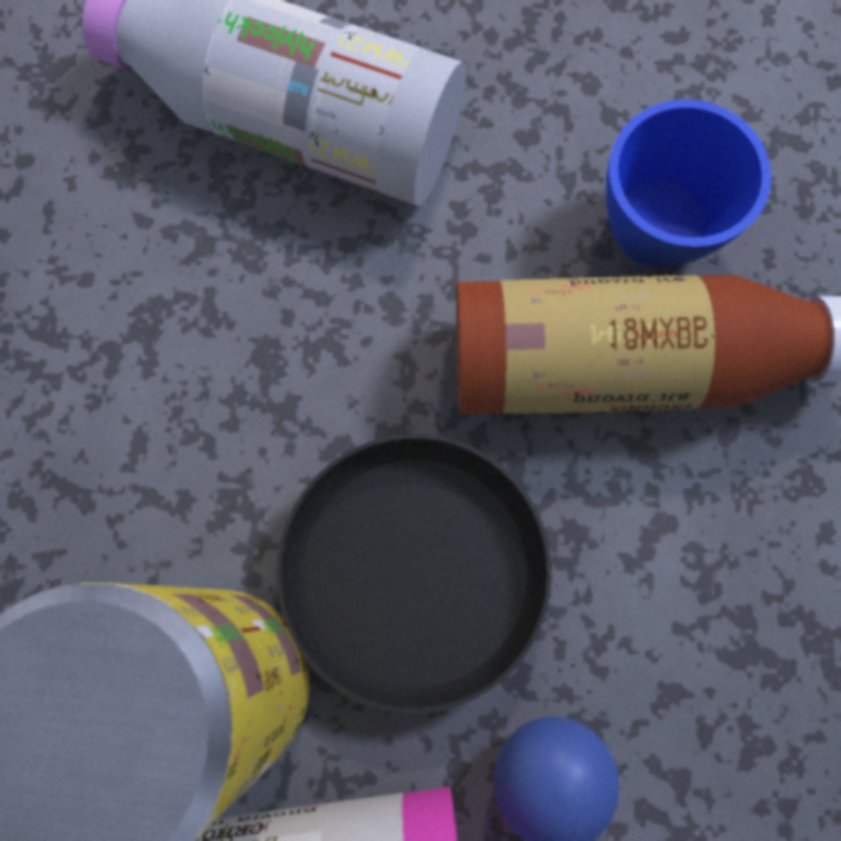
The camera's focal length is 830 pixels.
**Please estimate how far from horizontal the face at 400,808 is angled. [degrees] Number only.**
72

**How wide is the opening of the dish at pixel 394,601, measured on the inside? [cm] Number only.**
9.0

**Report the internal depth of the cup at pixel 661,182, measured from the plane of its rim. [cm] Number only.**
3.8

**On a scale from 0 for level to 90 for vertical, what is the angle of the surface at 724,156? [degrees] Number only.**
79

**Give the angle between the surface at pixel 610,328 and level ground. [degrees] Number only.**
4

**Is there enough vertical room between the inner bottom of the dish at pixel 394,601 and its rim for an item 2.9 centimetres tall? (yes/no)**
no

